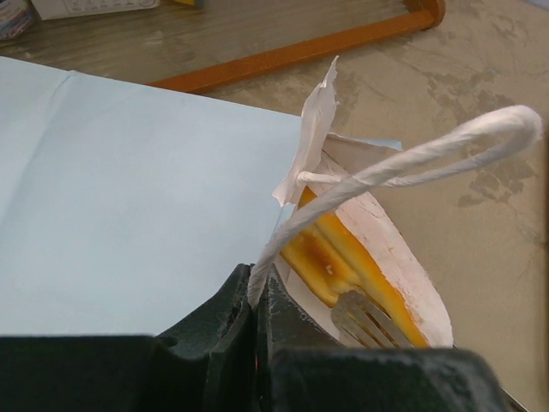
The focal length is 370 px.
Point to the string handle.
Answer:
[414,158]

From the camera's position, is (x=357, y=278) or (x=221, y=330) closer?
(x=221, y=330)

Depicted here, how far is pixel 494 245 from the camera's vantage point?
0.386 metres

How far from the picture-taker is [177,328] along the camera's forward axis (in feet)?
0.267

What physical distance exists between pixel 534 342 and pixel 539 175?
19.0cm

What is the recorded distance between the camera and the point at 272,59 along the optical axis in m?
0.384

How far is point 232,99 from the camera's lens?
1.259ft

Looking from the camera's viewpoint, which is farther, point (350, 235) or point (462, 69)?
point (462, 69)

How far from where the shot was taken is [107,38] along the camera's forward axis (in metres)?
0.379

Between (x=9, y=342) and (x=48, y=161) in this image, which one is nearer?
(x=9, y=342)

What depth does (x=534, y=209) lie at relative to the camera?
1.343ft

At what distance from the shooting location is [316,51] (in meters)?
0.397

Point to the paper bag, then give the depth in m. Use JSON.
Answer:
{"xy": [80, 189], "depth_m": 0.273}

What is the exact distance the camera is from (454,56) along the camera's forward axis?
45.8 centimetres

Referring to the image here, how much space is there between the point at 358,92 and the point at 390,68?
0.190 ft

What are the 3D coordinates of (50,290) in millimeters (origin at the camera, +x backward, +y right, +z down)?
(-251, -154, 58)

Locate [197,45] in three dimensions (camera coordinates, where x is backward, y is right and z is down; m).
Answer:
(-0.396, -0.082, -0.171)

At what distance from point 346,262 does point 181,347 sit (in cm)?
15.2

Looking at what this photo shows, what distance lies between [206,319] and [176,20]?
39.8 cm
